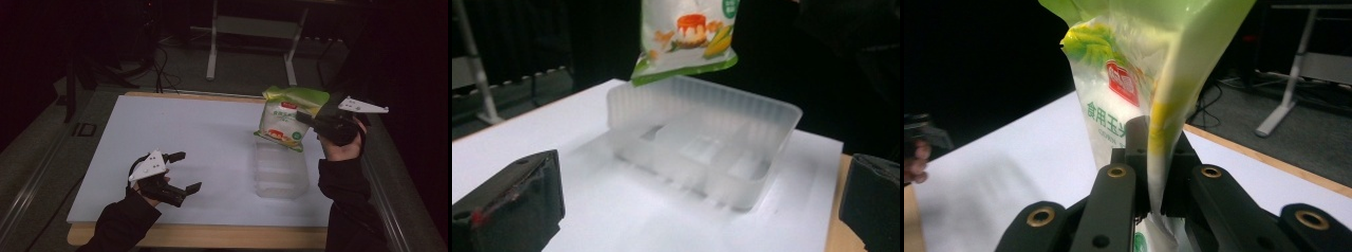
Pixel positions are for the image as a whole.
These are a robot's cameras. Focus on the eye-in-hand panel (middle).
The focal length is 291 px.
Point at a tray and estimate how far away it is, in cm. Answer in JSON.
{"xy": [705, 147], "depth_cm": 45.8}
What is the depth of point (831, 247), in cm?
30.9
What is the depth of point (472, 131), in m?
1.689
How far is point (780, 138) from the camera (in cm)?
40.7
